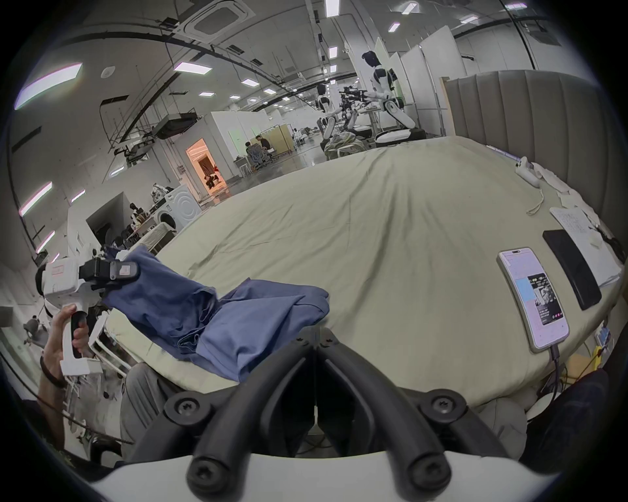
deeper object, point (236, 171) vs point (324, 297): point (236, 171)
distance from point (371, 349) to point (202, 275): 444 millimeters
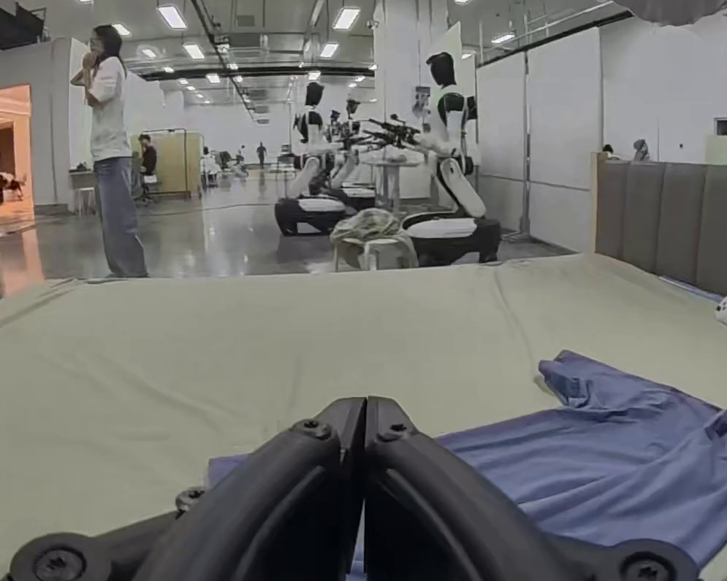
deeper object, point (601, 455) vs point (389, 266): point (389, 266)
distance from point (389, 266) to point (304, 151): 2573 millimeters
